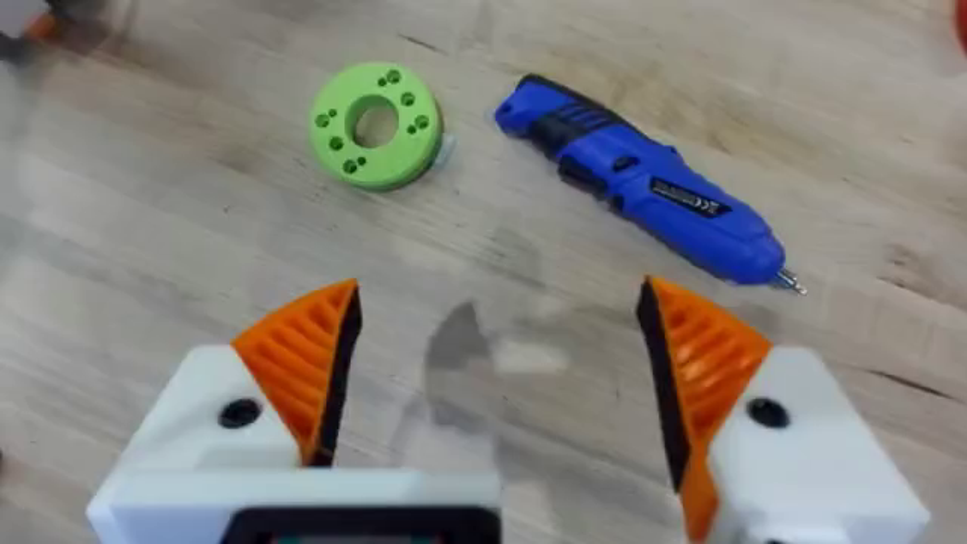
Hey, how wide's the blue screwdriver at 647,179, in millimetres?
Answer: Around 52 millimetres, I'd say.
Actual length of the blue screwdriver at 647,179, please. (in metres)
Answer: 0.228 metres, roughly.
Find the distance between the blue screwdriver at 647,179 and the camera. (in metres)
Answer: About 0.343 metres.
